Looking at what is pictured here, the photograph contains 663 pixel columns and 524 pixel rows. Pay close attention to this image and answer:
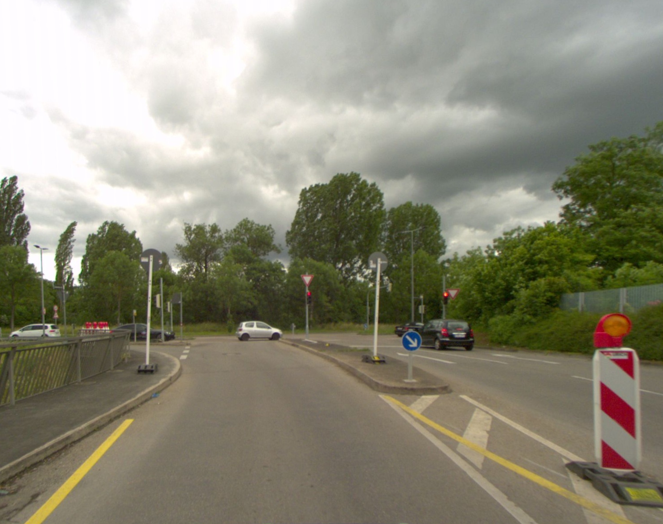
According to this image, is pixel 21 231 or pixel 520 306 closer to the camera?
pixel 520 306

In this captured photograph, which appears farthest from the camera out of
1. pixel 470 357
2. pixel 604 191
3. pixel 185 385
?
pixel 604 191

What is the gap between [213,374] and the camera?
11254 millimetres

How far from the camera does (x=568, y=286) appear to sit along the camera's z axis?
20.5m

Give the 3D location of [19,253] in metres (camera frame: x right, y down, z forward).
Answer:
(-34.02, -1.21, 39.91)

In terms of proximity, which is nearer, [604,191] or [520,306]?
[520,306]

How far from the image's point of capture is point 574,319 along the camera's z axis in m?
17.9

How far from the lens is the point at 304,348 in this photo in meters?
17.1

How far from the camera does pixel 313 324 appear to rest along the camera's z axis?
51.5 m

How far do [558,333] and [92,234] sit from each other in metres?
79.6

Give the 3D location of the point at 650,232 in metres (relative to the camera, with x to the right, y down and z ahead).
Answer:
(16.91, -1.32, 25.69)

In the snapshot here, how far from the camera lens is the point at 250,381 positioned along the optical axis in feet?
32.5

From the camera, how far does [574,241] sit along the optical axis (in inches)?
944

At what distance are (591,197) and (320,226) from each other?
3880 centimetres

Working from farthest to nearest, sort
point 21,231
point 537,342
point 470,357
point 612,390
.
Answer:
point 21,231, point 537,342, point 470,357, point 612,390

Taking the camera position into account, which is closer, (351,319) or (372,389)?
(372,389)

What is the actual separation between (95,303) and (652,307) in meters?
68.3

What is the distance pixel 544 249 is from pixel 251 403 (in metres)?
20.7

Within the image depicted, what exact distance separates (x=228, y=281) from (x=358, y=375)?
36.7m

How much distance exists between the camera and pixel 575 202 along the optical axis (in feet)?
111

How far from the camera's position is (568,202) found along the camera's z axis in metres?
33.5

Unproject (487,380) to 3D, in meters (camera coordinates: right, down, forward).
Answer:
(3.30, 2.62, 9.25)

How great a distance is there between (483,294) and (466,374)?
16.1 metres
